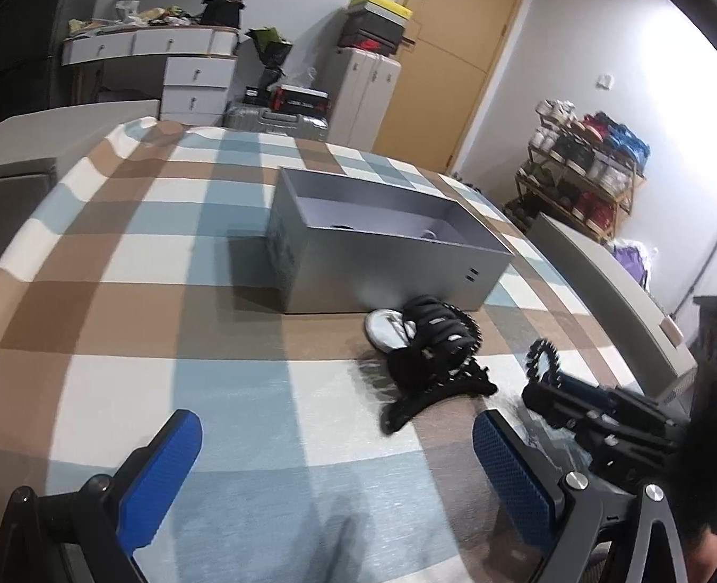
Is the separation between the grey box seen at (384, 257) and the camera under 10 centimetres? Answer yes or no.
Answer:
no
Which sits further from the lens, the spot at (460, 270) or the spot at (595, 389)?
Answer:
spot at (460, 270)
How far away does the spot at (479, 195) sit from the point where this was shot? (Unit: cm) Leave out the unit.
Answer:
67.9
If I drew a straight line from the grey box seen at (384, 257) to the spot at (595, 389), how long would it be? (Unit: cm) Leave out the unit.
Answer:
17.3
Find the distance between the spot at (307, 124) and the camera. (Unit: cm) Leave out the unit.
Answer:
133.9
